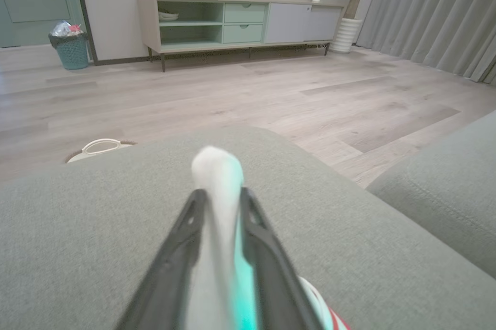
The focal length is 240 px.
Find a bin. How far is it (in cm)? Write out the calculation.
Pixel: (70, 48)
Edge pixels: (67, 36), (70, 69)
Apparent span = √((70 − 67)² + (69 − 36)²) = 33 px
Real span ≈ 22.8 cm
Distance = focal length × real span / apparent span = 240 × 22.8 / 33 = 165.8 cm
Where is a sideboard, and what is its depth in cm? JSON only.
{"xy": [242, 22], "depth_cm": 195.2}
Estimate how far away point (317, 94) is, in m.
1.666
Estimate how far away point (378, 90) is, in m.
1.822
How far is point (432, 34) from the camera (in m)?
2.579
